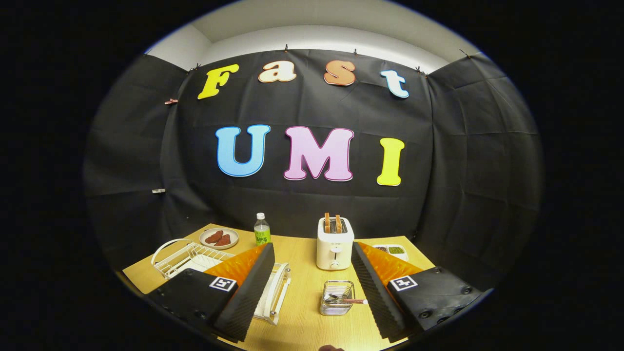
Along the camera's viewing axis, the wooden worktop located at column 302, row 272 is 47 cm out.
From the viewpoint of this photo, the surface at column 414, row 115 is 75 cm away.
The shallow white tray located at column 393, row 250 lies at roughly 58 cm from the camera.
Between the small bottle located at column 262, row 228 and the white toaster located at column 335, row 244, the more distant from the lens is the small bottle.
